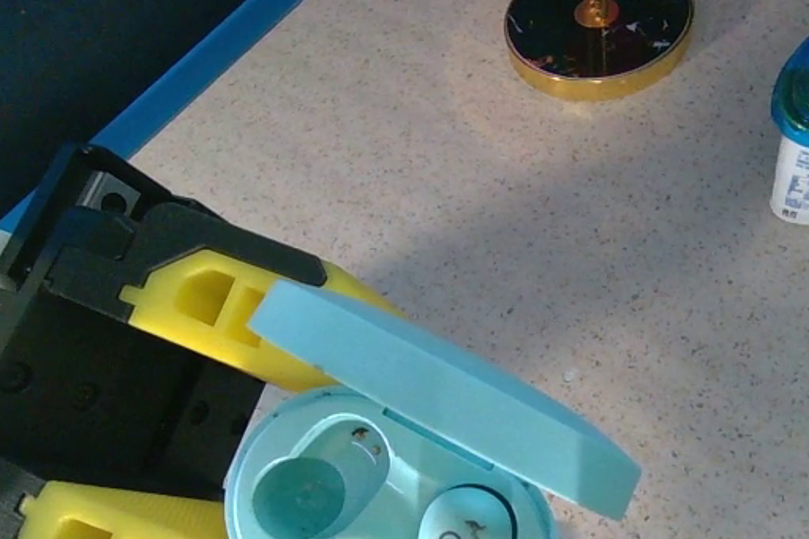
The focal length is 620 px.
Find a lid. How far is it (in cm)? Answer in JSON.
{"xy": [465, 403], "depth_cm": 7.2}
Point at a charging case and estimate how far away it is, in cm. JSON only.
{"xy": [342, 471], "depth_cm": 10.6}
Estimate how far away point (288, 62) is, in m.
0.580
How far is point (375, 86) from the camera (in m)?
0.545
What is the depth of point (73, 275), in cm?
12.1
